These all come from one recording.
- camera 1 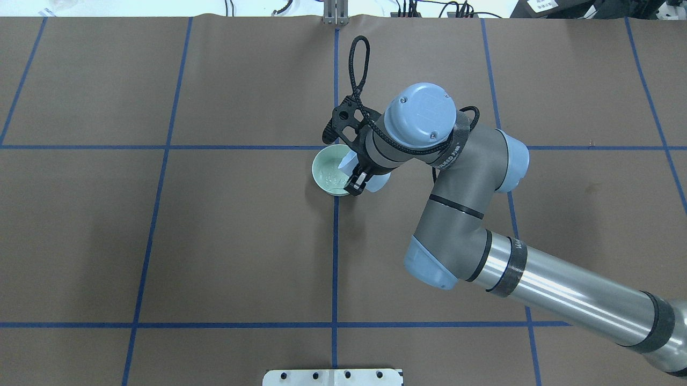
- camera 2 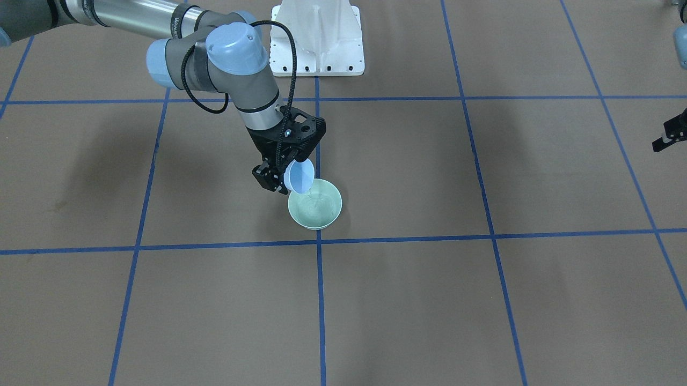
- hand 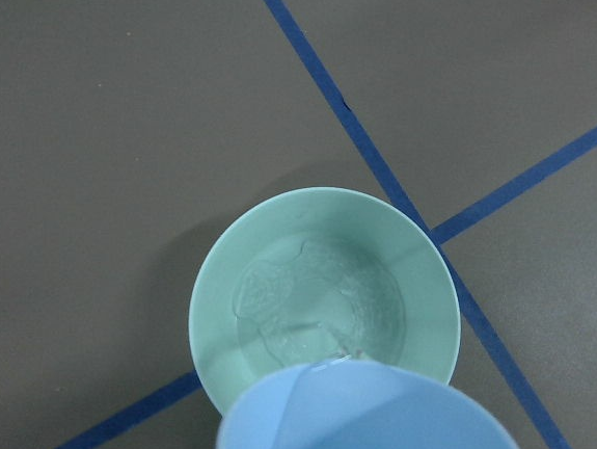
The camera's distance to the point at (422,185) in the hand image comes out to 275mm.
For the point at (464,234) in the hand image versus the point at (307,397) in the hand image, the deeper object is the point at (464,234) in the hand image.
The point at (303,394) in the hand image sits 183mm from the camera.
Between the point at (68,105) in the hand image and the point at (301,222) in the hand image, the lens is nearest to the point at (301,222) in the hand image.
